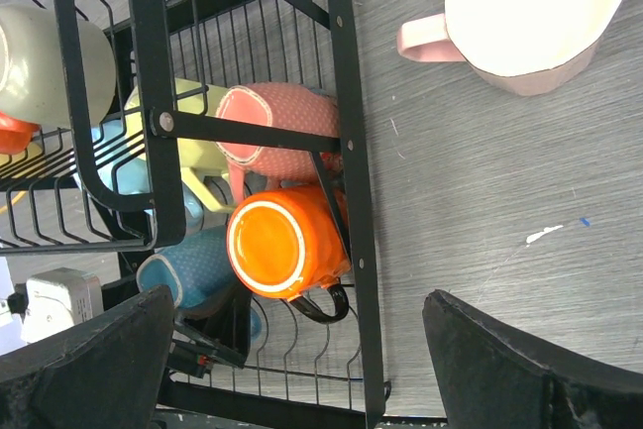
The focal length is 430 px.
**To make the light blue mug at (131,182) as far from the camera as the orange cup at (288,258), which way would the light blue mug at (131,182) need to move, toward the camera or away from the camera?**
away from the camera

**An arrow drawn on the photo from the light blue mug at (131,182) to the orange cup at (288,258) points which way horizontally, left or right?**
right

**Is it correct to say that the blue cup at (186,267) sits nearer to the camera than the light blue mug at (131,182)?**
no

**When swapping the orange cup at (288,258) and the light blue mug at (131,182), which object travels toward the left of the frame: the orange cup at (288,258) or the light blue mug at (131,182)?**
the orange cup

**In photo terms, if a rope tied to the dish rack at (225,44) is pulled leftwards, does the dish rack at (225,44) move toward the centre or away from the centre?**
away from the centre

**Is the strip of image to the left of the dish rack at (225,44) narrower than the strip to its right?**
yes

